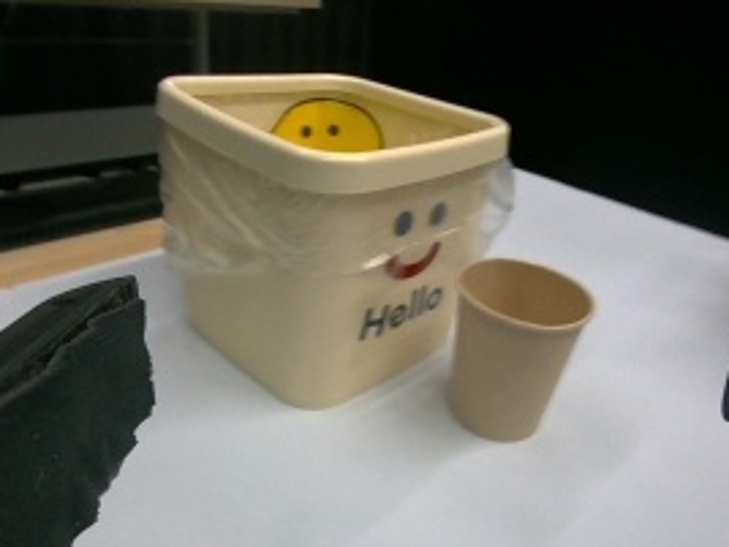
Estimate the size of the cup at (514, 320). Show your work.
True size: about 10.1 cm
Endpoints: (463, 425), (542, 264)
Size in pixels = sqrt((542 - 463)^2 + (425 - 264)^2) = 179 px
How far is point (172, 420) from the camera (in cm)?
30.9
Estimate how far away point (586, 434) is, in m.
0.336
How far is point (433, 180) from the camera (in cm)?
30.4
